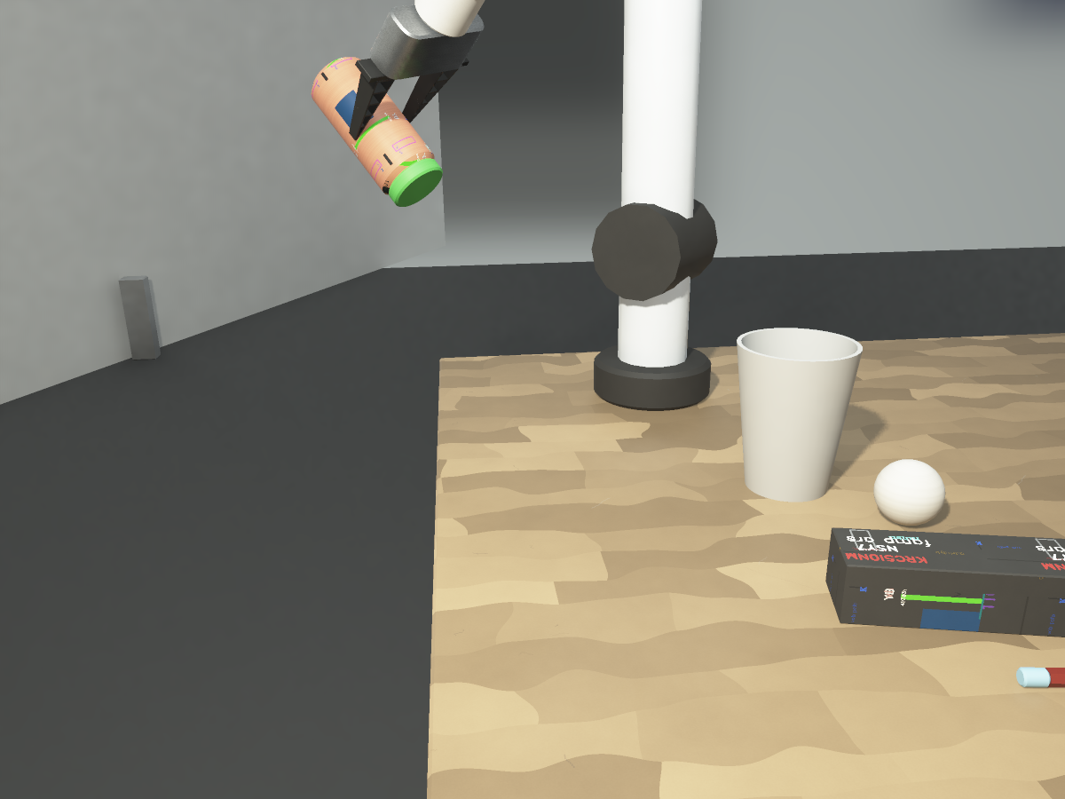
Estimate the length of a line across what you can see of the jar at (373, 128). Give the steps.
Physical size ≈ 15.9 cm
Edge pixels: (325, 65), (426, 196)
Size in the image = √((426 - 325)² + (196 - 65)²) = 165 px
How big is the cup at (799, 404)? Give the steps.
Physical size ≈ 12.5 cm
Edge pixels: (799, 328), (799, 502)
Size in the image = 502 - 328 = 174 px
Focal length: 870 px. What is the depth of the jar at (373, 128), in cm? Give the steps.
Depth = focal length × physical size / size in the image = 870 × 15.9 / 165 = 83.8 cm
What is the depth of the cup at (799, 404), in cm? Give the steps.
Depth = focal length × physical size / size in the image = 870 × 12.5 / 174 = 62.5 cm
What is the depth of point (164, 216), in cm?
332.9
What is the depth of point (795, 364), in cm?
55.5
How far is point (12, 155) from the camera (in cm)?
272.8
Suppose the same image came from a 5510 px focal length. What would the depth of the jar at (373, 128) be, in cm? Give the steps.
Depth = focal length × physical size / size in the image = 5510 × 15.9 / 165 = 531.0 cm
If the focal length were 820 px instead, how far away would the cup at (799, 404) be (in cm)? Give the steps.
Depth = focal length × physical size / size in the image = 820 × 12.5 / 174 = 58.9 cm
